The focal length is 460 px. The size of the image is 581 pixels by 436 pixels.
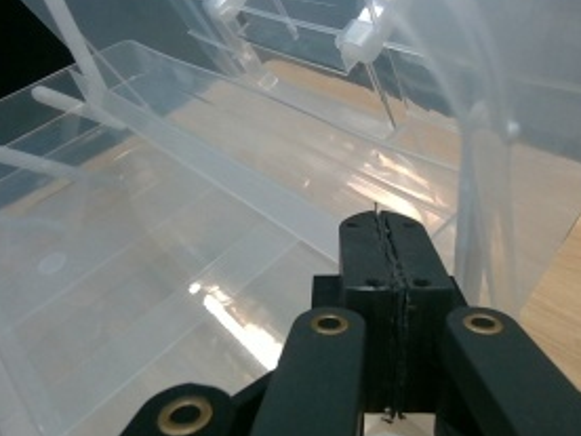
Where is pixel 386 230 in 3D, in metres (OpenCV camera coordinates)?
(0.024, 0.003, 0.112)

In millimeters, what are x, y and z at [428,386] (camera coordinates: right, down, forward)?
(25, 31, 81)

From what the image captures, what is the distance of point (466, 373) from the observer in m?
0.061

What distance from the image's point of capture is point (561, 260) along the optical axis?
34.1 cm

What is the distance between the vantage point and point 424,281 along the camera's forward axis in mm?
81

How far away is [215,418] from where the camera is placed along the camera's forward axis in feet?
0.187

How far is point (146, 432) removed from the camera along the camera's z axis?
55 millimetres

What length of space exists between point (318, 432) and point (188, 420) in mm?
19

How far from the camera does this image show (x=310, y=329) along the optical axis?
2.77 inches

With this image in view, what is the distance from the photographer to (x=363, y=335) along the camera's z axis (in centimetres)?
6.8

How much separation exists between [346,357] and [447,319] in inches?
0.74

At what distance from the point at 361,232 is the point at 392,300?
3.3cm

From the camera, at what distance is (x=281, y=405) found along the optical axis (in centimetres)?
5.5

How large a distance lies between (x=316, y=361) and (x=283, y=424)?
0.012 metres
